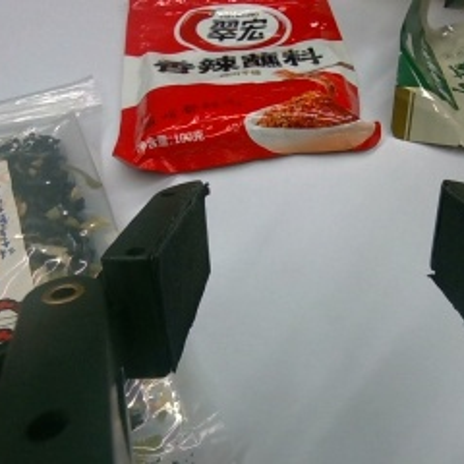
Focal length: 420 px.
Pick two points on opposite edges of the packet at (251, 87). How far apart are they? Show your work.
True size: about 15.3 cm
Edges: (122, 87), (356, 87)
Size in the image = 356 - 122 = 234 px
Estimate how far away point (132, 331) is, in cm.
7.9
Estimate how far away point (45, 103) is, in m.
0.26
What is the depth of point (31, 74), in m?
0.29
